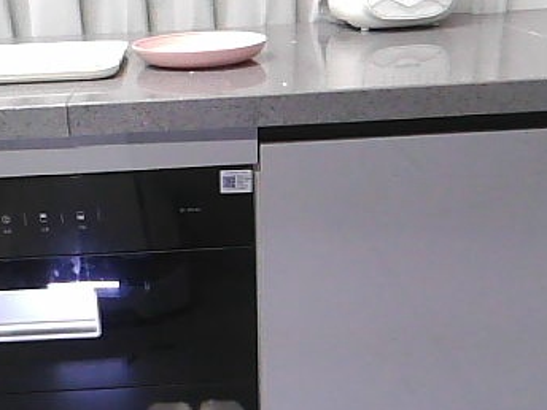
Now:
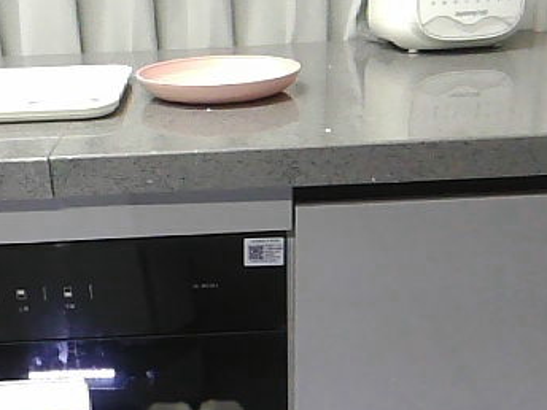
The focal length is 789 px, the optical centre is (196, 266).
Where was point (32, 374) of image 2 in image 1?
[52, 284]
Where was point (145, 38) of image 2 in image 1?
[138, 21]
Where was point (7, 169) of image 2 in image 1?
[33, 113]
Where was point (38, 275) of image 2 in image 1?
[56, 202]
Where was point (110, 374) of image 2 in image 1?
[115, 284]
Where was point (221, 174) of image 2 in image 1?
[201, 116]
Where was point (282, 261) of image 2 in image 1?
[250, 189]
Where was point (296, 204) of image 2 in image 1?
[261, 142]
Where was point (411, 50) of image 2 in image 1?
[363, 28]
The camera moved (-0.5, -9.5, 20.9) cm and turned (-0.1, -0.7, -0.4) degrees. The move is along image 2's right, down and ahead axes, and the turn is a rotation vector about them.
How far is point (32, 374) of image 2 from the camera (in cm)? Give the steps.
Same point in image 1: (52, 284)
Lens distortion: small
Corrected for the turn = (52, 284) rotated by (0.1, 0.7, 0.4) degrees = (62, 282)
Shift in y = 282 − 374 = -92 px
Pixels from centre = 282 − 266 = 16 px
Depth = (focal length × move down − pixels from centre × move ahead) / shift = (789 × (-9.5) − 16 × 20.9) / (-92) = (-7495.5 − 334.4) / (-92) = -7829.9 / (-92) = 85.1 cm
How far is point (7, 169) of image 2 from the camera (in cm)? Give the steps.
Same point in image 1: (33, 113)
Lens distortion: small
Corrected for the turn = (33, 113) rotated by (0.1, 0.7, 0.4) degrees = (44, 111)
Shift in y = 111 − 169 = -58 px
Pixels from centre = 111 − 266 = -155 px
Depth = (focal length × move down − pixels from centre × move ahead) / shift = (789 × (-9.5) − (-155) × 20.9) / (-58) = (-7495.5 − (-3239.5)) / (-58) = -4256 / (-58) = 73.4 cm
